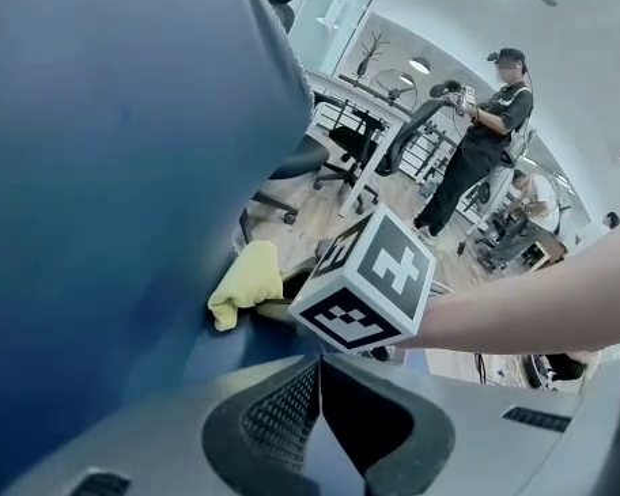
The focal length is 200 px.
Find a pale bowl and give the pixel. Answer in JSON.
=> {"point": null}
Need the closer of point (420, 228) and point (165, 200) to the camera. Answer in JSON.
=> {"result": "point (165, 200)"}
